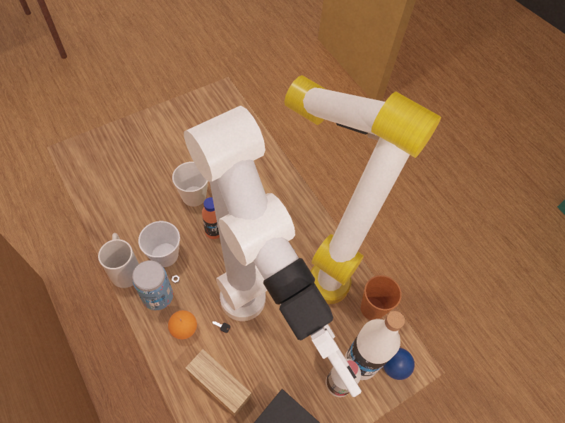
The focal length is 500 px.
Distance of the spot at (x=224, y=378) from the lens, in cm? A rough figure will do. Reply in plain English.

It's about 102 cm away.

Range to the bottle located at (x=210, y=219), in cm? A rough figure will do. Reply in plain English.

Its depth is about 115 cm.

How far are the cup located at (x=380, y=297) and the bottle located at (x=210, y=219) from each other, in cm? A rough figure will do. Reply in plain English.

I get 43 cm.

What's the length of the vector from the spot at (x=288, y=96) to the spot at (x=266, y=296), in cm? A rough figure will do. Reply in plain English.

The distance is about 45 cm.

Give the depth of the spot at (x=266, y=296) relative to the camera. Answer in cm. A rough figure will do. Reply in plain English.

Estimated at 117 cm.

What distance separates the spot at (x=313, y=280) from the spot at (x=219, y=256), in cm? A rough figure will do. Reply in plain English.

~52 cm

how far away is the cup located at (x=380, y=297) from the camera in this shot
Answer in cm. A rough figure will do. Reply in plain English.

Approximately 116 cm.

